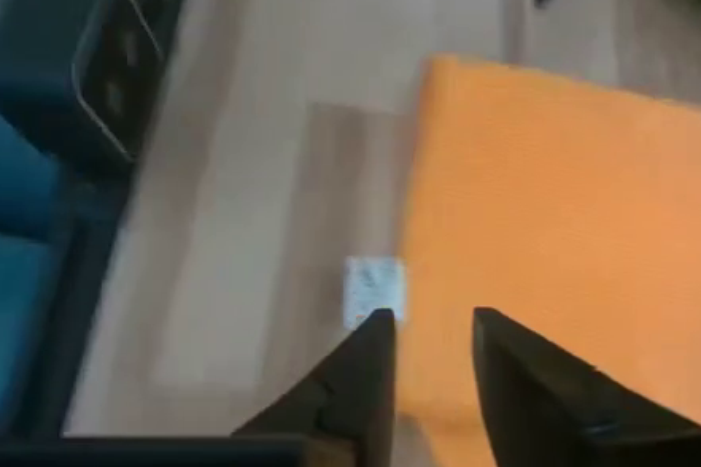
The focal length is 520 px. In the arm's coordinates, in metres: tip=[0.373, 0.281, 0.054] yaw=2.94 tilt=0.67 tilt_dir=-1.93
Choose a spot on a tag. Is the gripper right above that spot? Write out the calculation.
Tag: at (377, 286)
Where the gripper would land: (386, 354)
Error right in the picture ≈ -0.004 m
Error up in the picture ≈ 0.023 m
Picture right, in the arm's axes = (cos(yaw), sin(yaw)) = (cos(2.94), sin(2.94)) = (-0.980, 0.200)
Picture up, in the arm's axes = (-sin(yaw), cos(yaw)) = (-0.200, -0.980)
Move = error right * picture right + error up * picture up = -0.004 * (-0.980, 0.200) + 0.023 * (-0.200, -0.980) = (-0.001, -0.023) m
Goal = tip + move = (0.373, 0.281) + (-0.001, -0.023) = (0.372, 0.258) m
Length of the move = sqrt((-0.001)^2 + (-0.023)^2) = 0.023 m
Lined up (within 0.02 m)? 0.023 >= 0.02, so no
